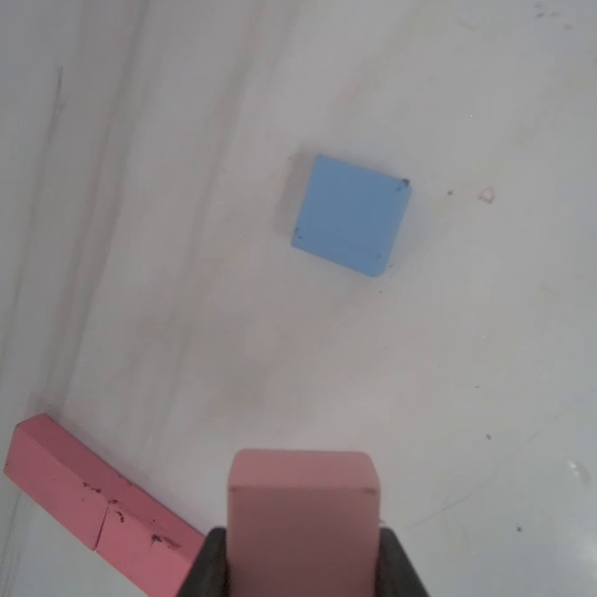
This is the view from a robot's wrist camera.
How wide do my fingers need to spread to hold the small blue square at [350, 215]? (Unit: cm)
~3.1 centimetres
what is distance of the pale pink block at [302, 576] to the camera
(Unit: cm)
~7.8 centimetres
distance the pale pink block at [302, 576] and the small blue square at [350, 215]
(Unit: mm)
~93 millimetres
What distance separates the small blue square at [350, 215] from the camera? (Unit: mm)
~135 millimetres
